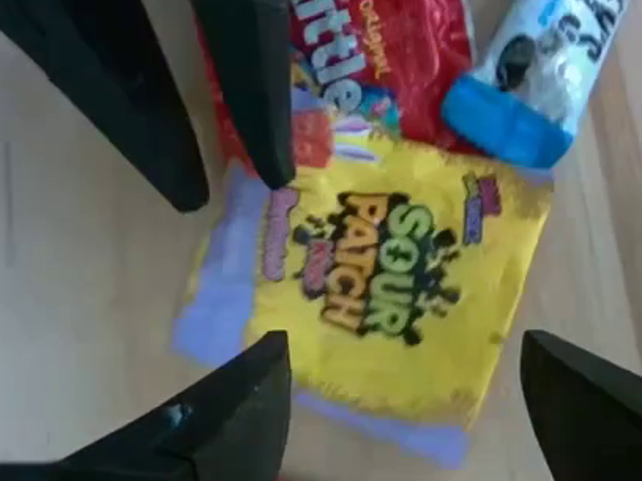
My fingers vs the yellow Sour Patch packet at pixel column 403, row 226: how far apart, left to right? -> Left 0.003 metres
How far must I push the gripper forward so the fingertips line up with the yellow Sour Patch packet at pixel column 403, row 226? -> 0.024 metres
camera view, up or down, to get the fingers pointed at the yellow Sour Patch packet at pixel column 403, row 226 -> Up
